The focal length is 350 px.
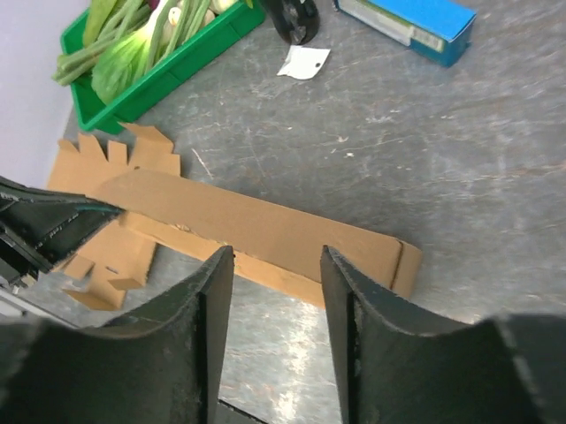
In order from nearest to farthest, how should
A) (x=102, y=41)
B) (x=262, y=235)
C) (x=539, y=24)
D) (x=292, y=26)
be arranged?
(x=262, y=235) < (x=539, y=24) < (x=292, y=26) < (x=102, y=41)

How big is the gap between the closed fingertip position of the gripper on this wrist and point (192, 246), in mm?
164

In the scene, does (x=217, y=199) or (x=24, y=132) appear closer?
(x=217, y=199)

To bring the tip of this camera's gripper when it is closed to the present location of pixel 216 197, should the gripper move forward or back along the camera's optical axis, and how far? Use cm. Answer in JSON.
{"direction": "forward", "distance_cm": 12.9}

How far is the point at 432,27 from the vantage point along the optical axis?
380 mm

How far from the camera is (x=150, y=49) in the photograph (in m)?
0.538

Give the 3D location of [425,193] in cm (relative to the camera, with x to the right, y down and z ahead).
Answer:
(16.7, -2.2, 39.9)

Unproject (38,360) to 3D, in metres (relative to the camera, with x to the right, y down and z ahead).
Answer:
(-0.026, 0.016, 0.036)

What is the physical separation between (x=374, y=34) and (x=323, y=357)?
0.424m

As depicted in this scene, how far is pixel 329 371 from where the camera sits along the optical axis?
40.7 cm

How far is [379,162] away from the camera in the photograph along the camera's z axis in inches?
16.84

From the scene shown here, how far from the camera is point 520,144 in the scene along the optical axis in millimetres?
369

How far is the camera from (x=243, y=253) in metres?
0.223

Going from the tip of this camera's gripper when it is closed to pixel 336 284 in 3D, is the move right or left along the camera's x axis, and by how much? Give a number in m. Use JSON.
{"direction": "right", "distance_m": 0.021}

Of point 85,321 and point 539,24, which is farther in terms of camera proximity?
point 85,321

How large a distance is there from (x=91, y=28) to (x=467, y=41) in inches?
24.62

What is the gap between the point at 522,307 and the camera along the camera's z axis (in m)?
0.342

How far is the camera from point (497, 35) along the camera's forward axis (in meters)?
0.399

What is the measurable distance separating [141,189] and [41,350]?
281 millimetres

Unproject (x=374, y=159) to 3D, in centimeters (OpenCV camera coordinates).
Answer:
(11.6, -6.6, 43.1)

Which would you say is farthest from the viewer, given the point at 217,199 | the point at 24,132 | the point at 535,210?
the point at 24,132

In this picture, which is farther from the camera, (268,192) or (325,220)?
(268,192)

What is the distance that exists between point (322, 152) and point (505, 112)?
0.213 metres

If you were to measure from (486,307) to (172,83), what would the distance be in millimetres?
552

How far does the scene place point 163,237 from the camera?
0.310 meters

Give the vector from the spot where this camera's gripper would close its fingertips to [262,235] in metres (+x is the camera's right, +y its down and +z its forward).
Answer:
(-0.011, -0.003, 0.086)

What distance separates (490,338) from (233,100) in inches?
21.40
